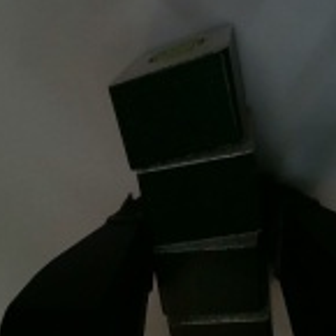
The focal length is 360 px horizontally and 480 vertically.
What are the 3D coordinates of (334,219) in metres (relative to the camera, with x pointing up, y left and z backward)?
(-0.011, -0.048, -0.101)

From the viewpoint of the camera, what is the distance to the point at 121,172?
160 millimetres

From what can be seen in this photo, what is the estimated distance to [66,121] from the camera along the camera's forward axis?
159 mm

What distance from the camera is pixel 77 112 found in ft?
0.512

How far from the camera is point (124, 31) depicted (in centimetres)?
14.0

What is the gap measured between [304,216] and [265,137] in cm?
3.9

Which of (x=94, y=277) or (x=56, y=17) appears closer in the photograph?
(x=94, y=277)

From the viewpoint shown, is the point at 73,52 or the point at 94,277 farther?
the point at 73,52

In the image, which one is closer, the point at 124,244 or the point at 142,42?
the point at 124,244

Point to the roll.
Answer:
(189,128)

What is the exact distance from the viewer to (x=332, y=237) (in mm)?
92

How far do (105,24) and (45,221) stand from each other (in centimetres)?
8.1

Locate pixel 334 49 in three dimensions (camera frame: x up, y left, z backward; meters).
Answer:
(0.031, -0.059, -0.123)

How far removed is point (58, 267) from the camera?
8.9 cm

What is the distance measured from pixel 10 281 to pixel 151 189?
0.124 m

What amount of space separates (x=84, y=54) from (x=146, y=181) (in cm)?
5.6

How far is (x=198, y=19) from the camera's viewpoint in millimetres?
131

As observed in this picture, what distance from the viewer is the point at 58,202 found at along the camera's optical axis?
0.175 metres
